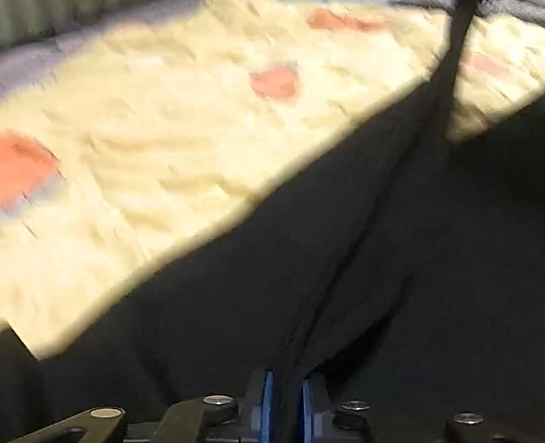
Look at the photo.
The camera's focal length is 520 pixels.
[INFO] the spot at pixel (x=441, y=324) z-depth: 19.8 centimeters
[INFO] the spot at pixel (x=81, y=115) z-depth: 49.5 centimeters
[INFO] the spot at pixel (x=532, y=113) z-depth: 33.2 centimeters
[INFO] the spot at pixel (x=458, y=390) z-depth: 16.6 centimeters
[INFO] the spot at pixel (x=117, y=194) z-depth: 33.4 centimeters
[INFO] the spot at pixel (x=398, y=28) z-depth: 63.2 centimeters
